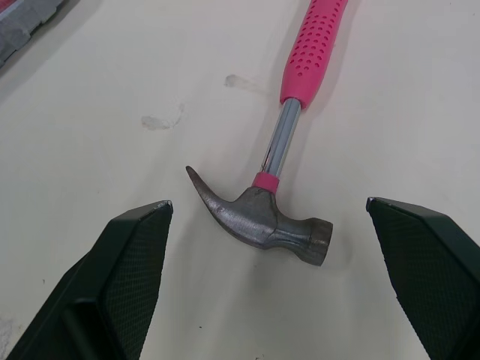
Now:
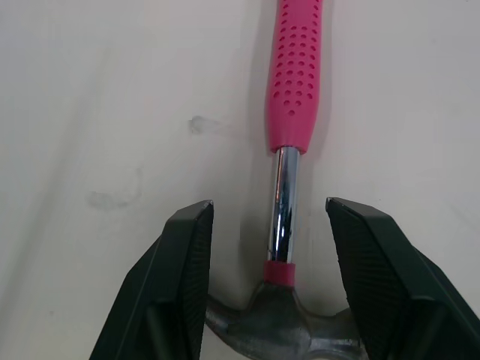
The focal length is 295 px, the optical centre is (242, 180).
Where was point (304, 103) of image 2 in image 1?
[311, 69]
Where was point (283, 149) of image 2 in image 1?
[288, 100]
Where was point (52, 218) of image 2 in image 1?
[114, 129]
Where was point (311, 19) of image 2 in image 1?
[332, 11]
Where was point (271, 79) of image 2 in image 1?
[292, 51]
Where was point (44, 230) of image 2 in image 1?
[107, 136]
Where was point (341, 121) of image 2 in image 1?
[344, 92]
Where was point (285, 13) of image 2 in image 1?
[313, 6]
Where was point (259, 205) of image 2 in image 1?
[264, 141]
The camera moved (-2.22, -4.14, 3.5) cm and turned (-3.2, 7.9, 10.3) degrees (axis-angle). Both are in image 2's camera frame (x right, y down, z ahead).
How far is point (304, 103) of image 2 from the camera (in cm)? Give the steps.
In image 1: (311, 69)
Lens distortion: small
With the camera's turn undone = (311, 69) rotated by (3.2, -7.9, -10.3) degrees = (248, 45)
Disparity in y = 45 − 103 = -58 px
Pixels from centre = 45 − 180 = -135 px
Depth = (focal length × move down − pixels from centre × move ahead) ÷ disparity = (295 × (-4.14) − (-135) × 3.5) ÷ (-58) = (-1221.3 − (-472.5)) ÷ (-58) = -748.8 ÷ (-58) = 12.9 cm
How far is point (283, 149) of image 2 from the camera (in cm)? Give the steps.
In image 1: (288, 100)
Lens distortion: small
With the camera's turn undone = (288, 100) rotated by (3.2, -7.9, -10.3) degrees = (231, 79)
Disparity in y = 79 − 149 = -70 px
Pixels from centre = 79 − 180 = -101 px
Depth = (focal length × move down − pixels from centre × move ahead) ÷ disparity = (295 × (-4.14) − (-101) × 3.5) ÷ (-70) = (-1221.3 − (-353.5)) ÷ (-70) = -867.8 ÷ (-70) = 12.4 cm
